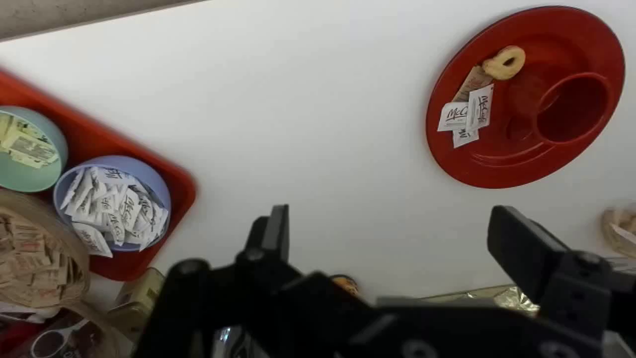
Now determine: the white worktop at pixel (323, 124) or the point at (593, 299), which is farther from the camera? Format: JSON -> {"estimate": "white worktop at pixel (323, 124)"}
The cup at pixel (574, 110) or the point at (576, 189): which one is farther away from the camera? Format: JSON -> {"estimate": "point at (576, 189)"}
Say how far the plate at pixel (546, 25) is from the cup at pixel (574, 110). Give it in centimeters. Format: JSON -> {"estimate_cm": 12.3}
